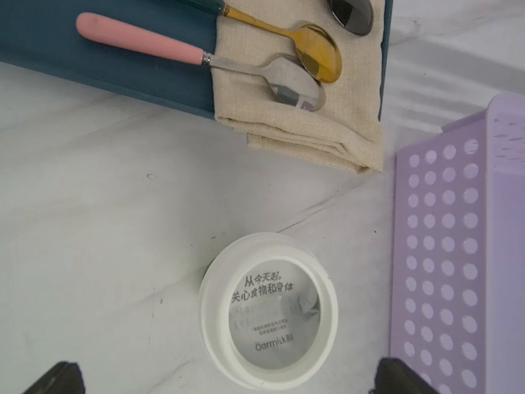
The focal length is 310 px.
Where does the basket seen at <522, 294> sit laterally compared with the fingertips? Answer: 28.4 cm right
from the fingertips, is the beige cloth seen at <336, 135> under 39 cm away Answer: yes
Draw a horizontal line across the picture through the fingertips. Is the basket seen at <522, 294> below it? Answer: no
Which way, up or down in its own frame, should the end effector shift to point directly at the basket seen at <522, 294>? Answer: down
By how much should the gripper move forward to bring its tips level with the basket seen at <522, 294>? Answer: 15.8 cm
